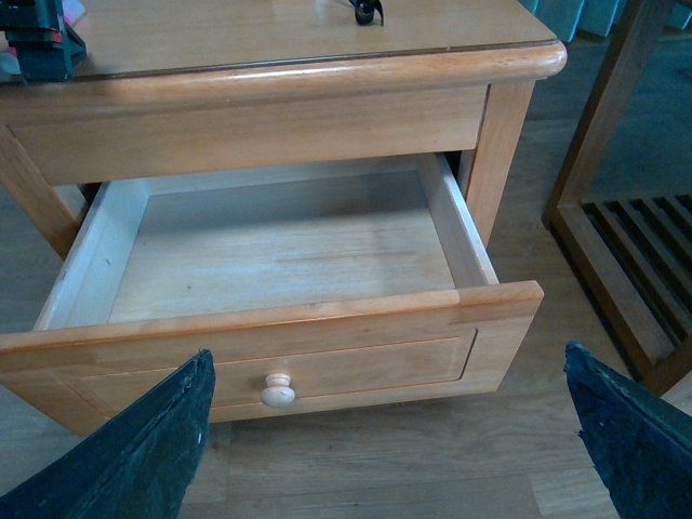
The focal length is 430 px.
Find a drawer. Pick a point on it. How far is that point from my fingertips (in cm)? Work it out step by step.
Where the fingertips would meet: pixel (380, 361), depth ≈ 10.0 cm
Drawer: pixel (342, 276), depth ≈ 44.5 cm
Ahead = object depth − fingertip depth = 44.5 − 10.0 = 34.5 cm
Right of the fingertips ≈ -1.3 cm
Down from the fingertips ≈ -1.1 cm
Distance = √(ahead² + right² + down²) = √(34.5² + (-1.3)² + (-1.1)²) = 34.5 cm
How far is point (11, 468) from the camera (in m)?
0.610
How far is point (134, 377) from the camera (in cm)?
31.0
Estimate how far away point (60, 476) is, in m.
0.060
